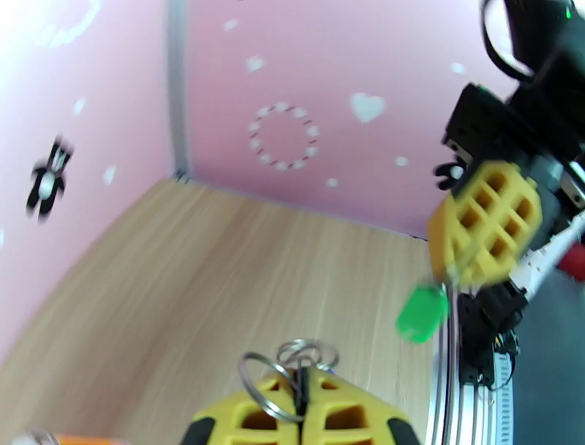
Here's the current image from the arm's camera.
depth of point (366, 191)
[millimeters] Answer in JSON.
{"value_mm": 718}

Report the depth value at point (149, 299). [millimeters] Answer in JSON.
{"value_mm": 465}

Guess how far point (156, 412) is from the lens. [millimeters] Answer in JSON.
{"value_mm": 321}

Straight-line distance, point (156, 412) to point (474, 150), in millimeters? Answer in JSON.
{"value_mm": 450}

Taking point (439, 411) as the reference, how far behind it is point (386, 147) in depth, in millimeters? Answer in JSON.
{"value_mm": 283}

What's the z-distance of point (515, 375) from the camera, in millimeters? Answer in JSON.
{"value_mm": 389}

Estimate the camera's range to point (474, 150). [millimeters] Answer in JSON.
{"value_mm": 151}

